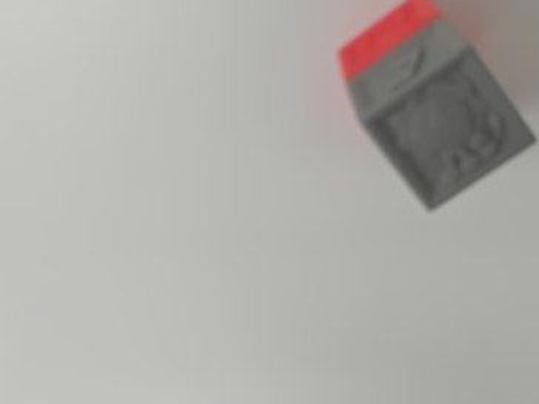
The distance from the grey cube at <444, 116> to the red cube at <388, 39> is 69 mm.
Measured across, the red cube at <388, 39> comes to 53 mm.
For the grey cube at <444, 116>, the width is 54 mm.
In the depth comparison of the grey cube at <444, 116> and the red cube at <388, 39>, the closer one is the grey cube.
